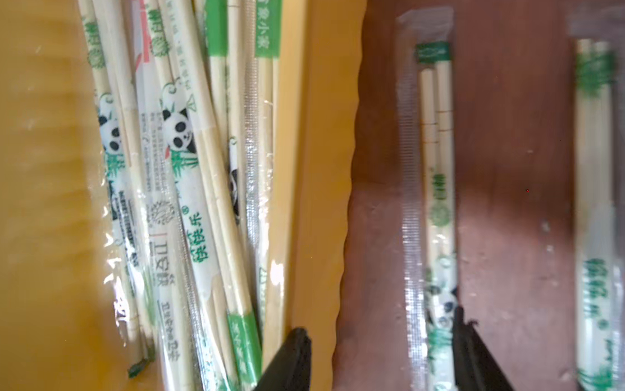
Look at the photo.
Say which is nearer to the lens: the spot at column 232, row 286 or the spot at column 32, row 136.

the spot at column 232, row 286

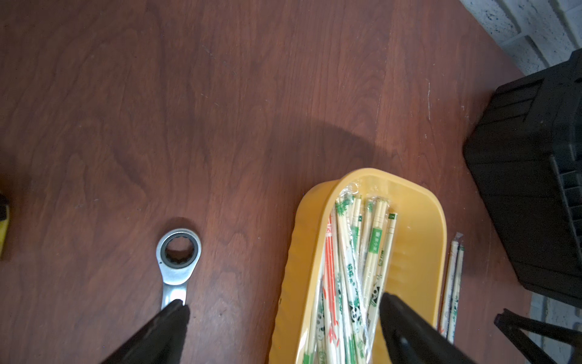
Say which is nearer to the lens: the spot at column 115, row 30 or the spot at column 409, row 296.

the spot at column 115, row 30

